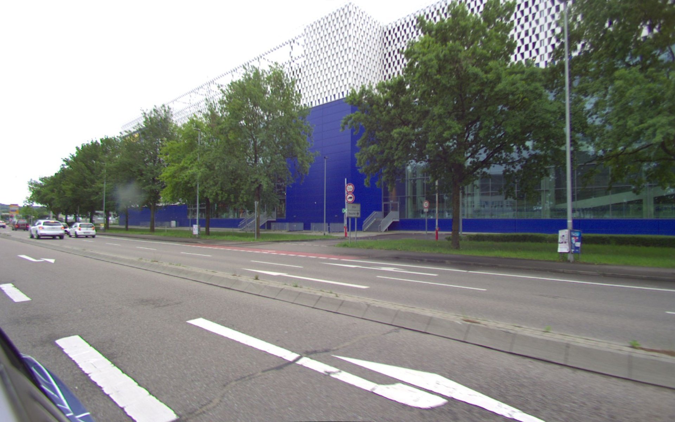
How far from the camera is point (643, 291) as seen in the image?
8141mm

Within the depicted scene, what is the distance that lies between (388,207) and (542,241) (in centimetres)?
2764

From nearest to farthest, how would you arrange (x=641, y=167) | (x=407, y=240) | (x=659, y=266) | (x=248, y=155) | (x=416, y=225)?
1. (x=659, y=266)
2. (x=641, y=167)
3. (x=407, y=240)
4. (x=248, y=155)
5. (x=416, y=225)

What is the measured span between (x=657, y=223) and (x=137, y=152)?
57314mm

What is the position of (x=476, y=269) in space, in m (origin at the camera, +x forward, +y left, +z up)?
(12.06, -4.98, -2.01)

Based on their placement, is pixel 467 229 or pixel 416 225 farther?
pixel 416 225

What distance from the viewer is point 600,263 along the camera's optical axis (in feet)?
41.8

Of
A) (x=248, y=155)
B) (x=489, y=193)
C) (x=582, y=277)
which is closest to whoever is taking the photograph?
(x=582, y=277)

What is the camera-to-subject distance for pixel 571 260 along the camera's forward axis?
530 inches

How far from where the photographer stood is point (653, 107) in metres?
12.1

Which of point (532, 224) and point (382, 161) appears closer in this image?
point (382, 161)

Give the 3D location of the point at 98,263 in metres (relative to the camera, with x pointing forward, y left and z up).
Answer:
(12.28, 8.18, -1.83)

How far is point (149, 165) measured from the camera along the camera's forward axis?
47174 mm

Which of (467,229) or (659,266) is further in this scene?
(467,229)

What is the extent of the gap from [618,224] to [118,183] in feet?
190

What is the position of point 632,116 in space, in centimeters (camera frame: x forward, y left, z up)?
(1217, -1042, 314)

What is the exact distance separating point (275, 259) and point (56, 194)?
7307cm

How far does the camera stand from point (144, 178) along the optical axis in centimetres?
4524

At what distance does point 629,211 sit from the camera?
3162 cm

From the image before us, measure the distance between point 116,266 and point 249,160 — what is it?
24.5m

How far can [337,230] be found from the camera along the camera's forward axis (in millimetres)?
42955

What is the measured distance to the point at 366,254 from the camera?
18.1 meters

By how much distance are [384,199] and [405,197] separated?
3.77m
